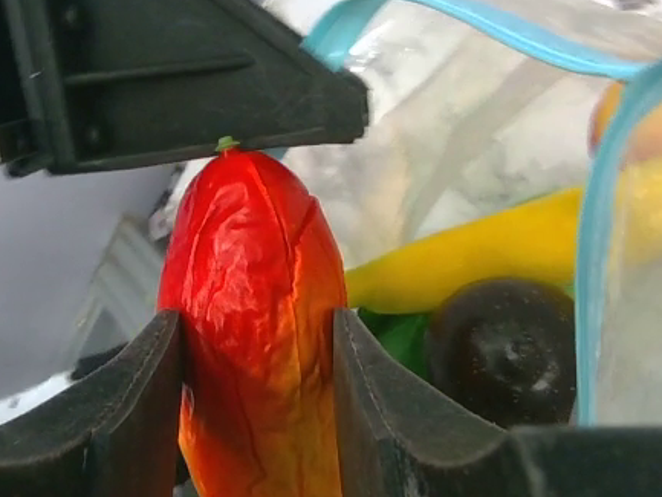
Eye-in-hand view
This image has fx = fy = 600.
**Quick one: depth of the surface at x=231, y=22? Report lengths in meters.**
0.154 m

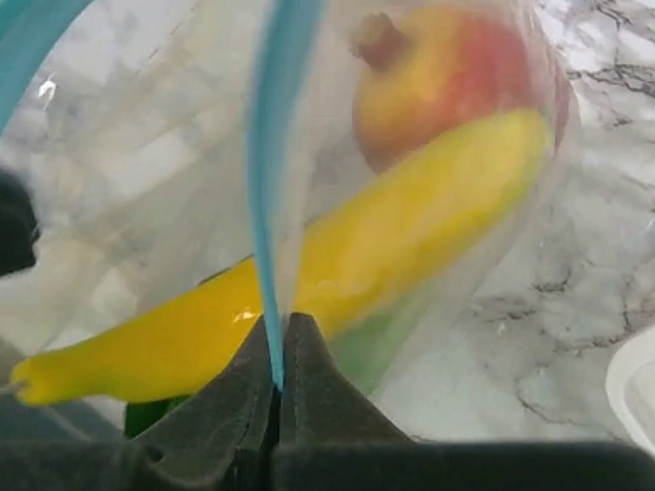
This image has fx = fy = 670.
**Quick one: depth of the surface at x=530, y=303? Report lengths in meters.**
0.328 m

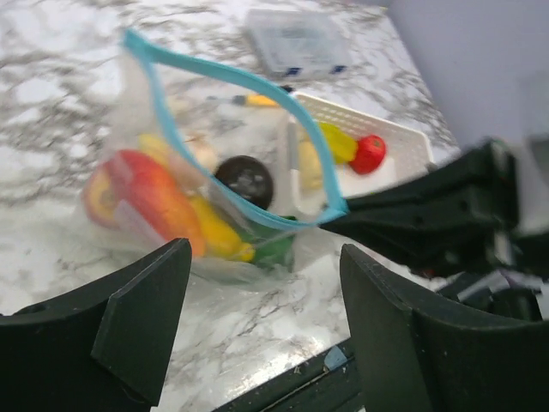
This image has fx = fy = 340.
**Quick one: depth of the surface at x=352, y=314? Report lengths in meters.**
0.126 m

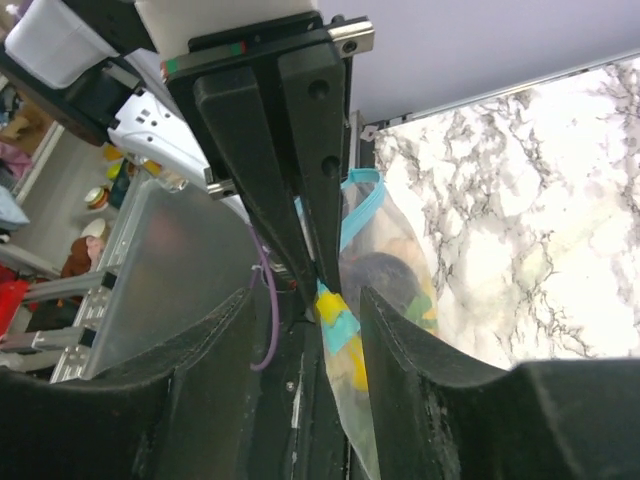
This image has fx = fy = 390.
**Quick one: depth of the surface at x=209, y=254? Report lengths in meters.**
0.696 m

